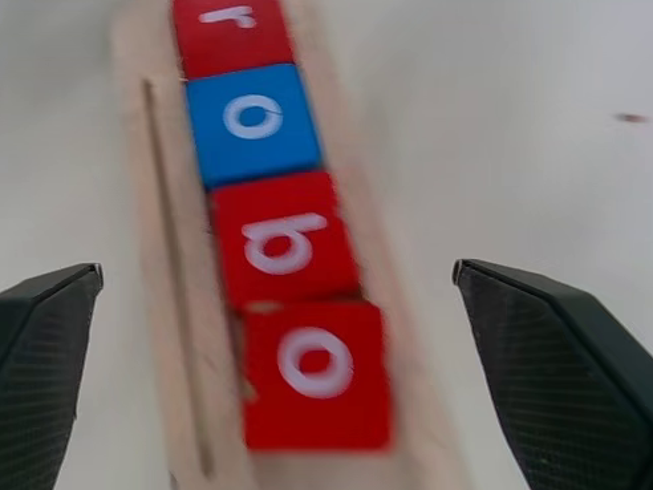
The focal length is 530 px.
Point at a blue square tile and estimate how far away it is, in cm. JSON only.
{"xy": [252, 122], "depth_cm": 13.1}
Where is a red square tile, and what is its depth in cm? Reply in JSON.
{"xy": [228, 27], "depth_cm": 14.3}
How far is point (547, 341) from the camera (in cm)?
7.3
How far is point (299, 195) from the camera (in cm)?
12.1
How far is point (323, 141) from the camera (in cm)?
13.8
